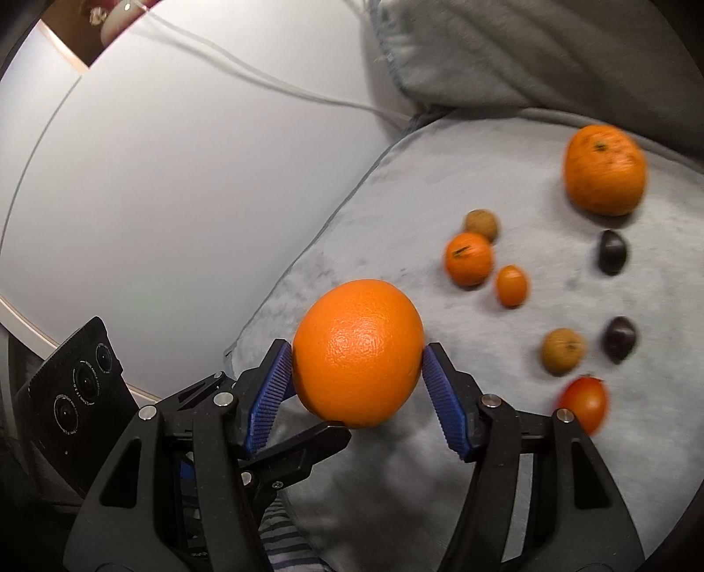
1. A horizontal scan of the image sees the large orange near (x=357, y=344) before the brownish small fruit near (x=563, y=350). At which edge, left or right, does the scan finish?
right
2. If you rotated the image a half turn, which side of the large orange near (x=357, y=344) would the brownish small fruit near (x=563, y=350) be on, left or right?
left
